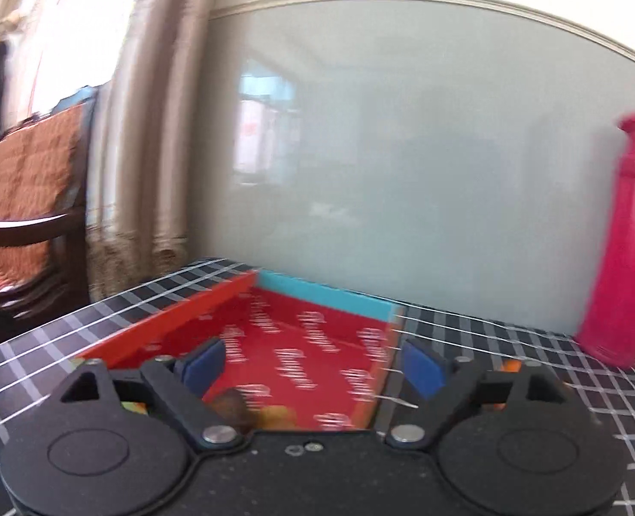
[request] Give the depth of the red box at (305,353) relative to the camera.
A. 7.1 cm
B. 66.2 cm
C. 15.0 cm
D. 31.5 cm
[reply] D. 31.5 cm
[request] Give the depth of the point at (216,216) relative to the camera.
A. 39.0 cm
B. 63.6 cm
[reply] B. 63.6 cm
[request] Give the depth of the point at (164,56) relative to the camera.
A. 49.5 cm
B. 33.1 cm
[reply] A. 49.5 cm
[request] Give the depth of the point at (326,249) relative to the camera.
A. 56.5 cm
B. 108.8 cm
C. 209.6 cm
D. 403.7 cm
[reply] A. 56.5 cm
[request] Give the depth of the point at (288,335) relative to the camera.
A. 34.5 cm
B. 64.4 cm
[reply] A. 34.5 cm
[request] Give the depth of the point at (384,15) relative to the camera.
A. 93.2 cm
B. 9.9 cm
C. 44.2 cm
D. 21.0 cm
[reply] C. 44.2 cm
